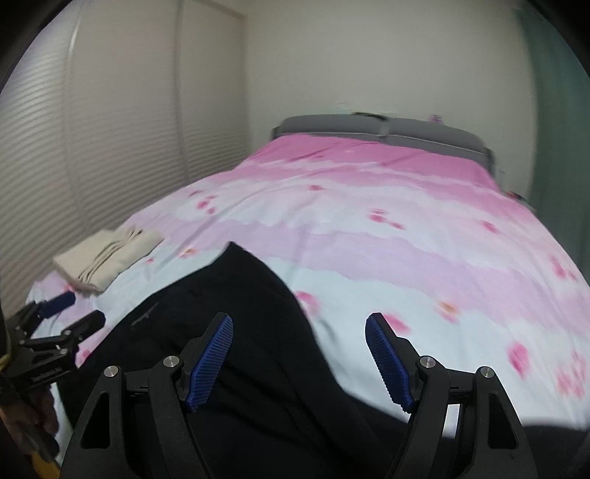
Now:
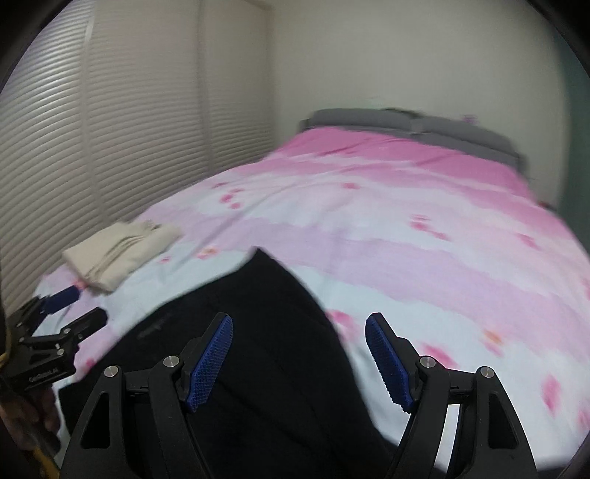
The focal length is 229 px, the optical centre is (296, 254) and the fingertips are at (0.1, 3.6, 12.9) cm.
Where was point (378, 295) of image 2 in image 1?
[337, 277]
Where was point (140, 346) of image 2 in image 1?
[133, 337]
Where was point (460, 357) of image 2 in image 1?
[415, 324]
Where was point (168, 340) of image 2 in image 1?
[158, 331]
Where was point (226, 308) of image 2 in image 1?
[207, 293]
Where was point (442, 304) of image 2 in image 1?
[397, 282]
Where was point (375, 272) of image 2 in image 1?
[335, 258]
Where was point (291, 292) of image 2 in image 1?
[265, 279]
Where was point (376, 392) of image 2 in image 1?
[335, 353]
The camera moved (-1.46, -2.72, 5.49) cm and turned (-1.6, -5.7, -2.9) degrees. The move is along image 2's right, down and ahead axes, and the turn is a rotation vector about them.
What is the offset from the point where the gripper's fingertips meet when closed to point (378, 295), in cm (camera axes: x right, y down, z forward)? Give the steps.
In image 1: (337, 277)
Lens distortion: too large to triangulate
Estimated depth: about 31.0 cm
Right of the camera: about 11.7 cm
Down from the camera: about 5.9 cm
Offset = (right, down, depth) - fingertips = (11.7, 5.9, 31.0) - (0.1, 3.6, 12.9) = (11.6, 2.3, 18.1) cm
Between the fingers? no
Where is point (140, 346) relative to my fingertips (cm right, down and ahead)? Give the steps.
In image 1: (133, 337)
Lens distortion: too large to triangulate
Estimated depth: about 24.6 cm
Right of the camera: about -21.9 cm
Down from the camera: about 13.0 cm
Offset = (right, down, depth) - fingertips = (-21.9, 13.0, 24.6) - (0.1, 3.6, 12.9) = (-22.0, 9.4, 11.7) cm
Between the fingers? no
